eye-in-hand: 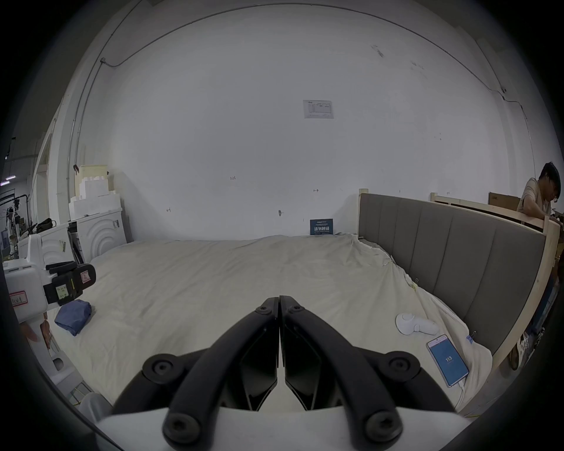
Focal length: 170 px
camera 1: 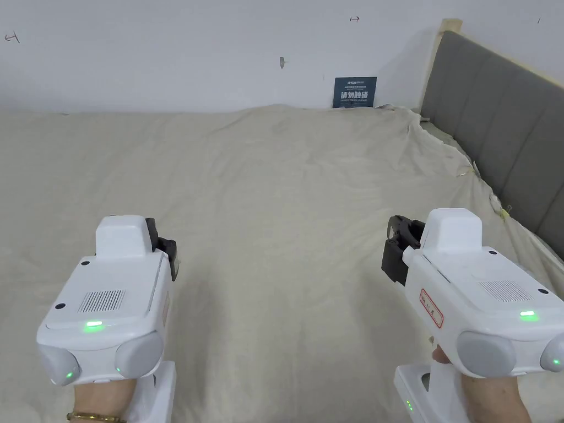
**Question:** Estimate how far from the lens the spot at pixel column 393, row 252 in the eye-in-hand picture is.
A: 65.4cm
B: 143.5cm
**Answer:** A

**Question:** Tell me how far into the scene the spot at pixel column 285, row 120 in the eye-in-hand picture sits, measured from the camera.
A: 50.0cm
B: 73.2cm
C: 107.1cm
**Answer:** C

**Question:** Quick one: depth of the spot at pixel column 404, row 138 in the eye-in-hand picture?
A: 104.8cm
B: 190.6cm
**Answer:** A

